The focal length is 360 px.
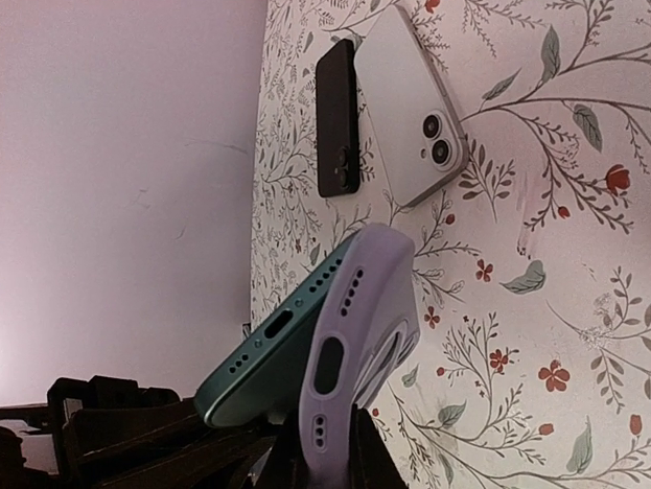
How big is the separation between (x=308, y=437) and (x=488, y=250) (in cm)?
14.6

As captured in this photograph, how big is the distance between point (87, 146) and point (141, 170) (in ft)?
0.382

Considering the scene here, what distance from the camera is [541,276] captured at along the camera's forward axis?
0.480ft

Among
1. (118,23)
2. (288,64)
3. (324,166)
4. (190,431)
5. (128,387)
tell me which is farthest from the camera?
(118,23)

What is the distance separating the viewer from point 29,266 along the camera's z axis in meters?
0.526

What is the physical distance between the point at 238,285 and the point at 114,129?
0.403 metres

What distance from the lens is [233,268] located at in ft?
2.352

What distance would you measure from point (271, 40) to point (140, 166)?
12.73 inches

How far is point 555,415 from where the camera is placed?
5.28 inches

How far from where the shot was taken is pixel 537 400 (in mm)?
145

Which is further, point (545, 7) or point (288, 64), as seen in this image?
point (288, 64)

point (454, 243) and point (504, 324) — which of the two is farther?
point (454, 243)

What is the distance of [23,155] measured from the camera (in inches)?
18.60

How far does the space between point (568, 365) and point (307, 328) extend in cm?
13.2

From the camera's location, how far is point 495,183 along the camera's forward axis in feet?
0.556

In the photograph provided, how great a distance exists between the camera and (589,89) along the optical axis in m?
0.114

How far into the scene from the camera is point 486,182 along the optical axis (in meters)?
0.175

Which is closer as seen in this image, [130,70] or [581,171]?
[581,171]

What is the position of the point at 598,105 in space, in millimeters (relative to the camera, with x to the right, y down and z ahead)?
(115, -58, 111)

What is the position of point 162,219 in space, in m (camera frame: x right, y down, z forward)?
(-0.310, -0.046, 0.629)

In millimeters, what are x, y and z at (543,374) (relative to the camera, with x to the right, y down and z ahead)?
(106, 63, 143)

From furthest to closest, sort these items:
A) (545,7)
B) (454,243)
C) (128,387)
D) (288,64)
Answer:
(288,64) > (454,243) > (128,387) > (545,7)

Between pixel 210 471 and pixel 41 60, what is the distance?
2.343 ft
